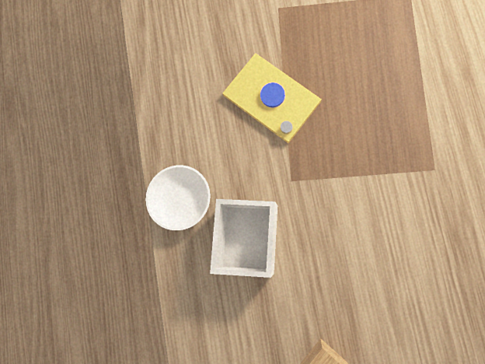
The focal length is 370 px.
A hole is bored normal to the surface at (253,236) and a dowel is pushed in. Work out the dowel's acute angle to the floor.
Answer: 90 degrees
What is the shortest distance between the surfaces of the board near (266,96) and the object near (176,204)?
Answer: 12cm
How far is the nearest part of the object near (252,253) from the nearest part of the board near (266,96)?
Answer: 10cm
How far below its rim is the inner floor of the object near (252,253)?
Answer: 5cm
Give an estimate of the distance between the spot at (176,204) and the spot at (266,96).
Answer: 22cm
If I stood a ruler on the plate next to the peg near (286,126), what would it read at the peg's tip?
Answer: 1cm
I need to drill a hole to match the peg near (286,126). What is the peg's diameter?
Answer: 2cm
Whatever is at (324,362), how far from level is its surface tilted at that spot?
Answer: 0 degrees
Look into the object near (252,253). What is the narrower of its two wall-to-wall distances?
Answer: 7cm
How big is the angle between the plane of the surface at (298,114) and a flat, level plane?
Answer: 0 degrees
